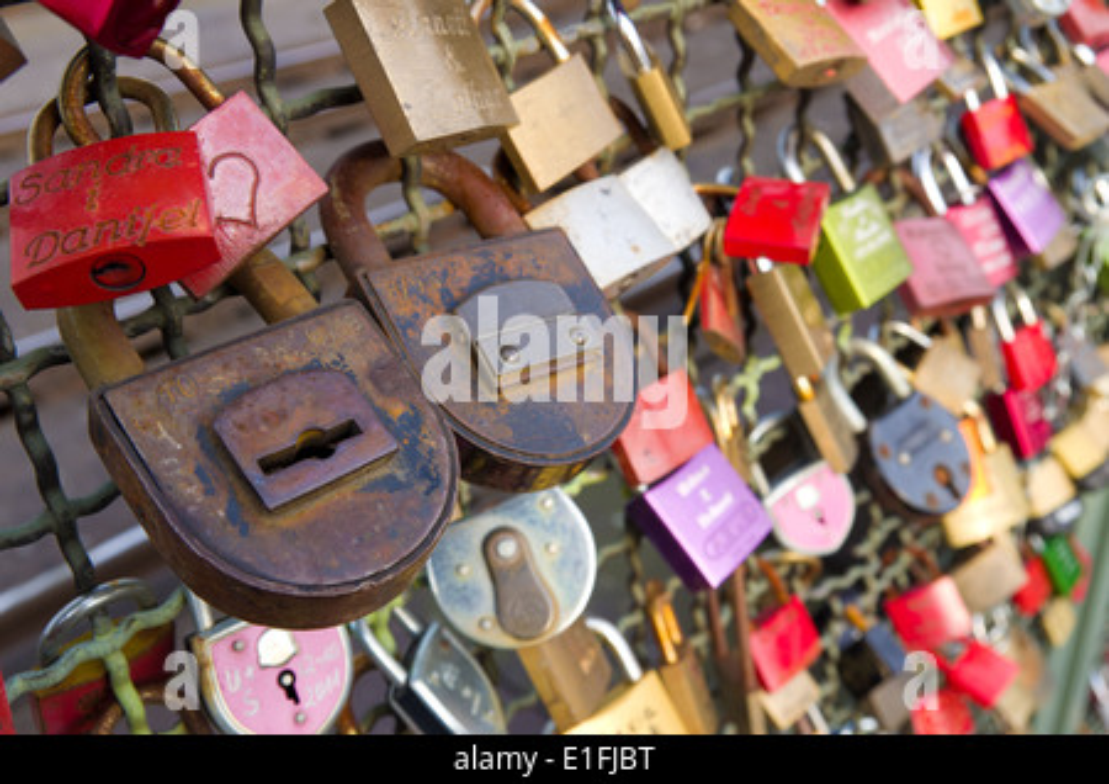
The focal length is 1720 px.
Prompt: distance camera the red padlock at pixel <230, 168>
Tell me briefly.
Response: Depth: 0.448 meters.

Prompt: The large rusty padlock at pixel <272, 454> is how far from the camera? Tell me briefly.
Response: 0.419 meters or so.

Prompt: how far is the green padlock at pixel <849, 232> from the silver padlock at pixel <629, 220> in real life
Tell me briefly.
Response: I'd say 0.127 meters.

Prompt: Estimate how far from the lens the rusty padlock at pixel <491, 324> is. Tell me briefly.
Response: Maybe 0.467 meters.

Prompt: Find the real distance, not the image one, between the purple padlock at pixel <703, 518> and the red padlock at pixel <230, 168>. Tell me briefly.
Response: Roughly 0.218 meters in a straight line.

